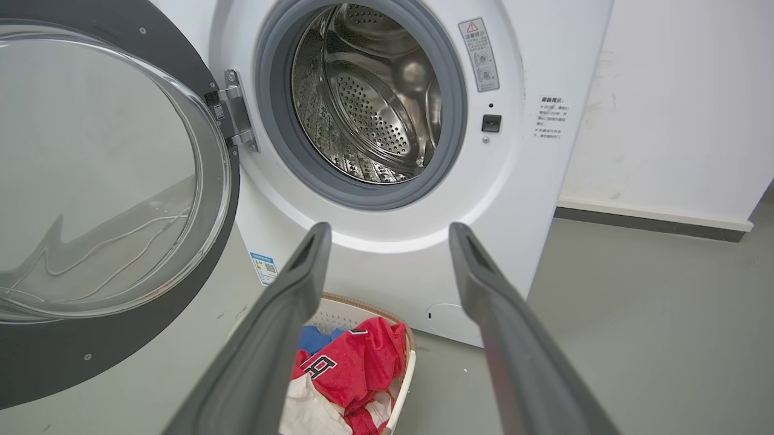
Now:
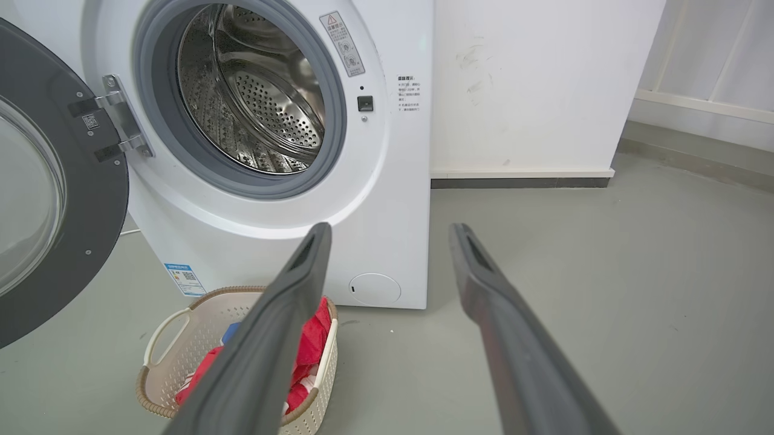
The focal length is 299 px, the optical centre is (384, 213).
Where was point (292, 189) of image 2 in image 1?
[389, 202]
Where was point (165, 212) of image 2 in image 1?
[260, 206]
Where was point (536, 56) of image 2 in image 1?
[675, 78]
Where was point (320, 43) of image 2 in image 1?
[453, 52]
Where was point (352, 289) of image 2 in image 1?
[428, 315]
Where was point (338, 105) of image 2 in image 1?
[459, 121]
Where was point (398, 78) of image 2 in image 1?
[541, 99]
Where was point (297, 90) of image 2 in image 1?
[397, 96]
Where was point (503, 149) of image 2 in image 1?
[614, 180]
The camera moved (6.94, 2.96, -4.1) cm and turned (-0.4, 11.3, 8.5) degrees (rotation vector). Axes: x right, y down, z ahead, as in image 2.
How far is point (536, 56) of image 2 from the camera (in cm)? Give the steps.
Match in image 1: (675, 78)
Lens distortion: too large to triangulate
Estimated depth ≈ 87.3 cm
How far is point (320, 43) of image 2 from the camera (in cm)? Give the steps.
Match in image 1: (453, 52)
Lens distortion: small
With the camera's turn undone = (453, 52) rotated by (0.4, -11.3, -8.5) degrees = (369, 48)
Parallax in x = 369 - 320 = 49 px
Pixels from centre = 369 - 384 = -15 px
Depth = (focal length × move right - pixels from centre × move ahead) / parallax = (299 × 6.94 - (-15) × (-4.1)) / 49 = (2075.06 - 61.5) / 49 = 2013.56 / 49 = 41.1 cm
